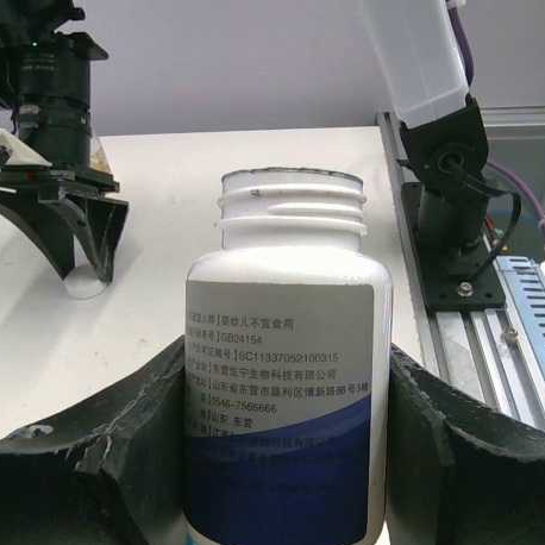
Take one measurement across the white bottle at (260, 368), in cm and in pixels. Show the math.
Physical size ≈ 4.6 cm
Endpoints: (186, 367), (388, 372)
Size in the image = √((388 − 186)² + (372 − 367)²) = 202 px
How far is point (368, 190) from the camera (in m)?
0.553
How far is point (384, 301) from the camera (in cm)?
10.4
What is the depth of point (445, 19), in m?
0.322
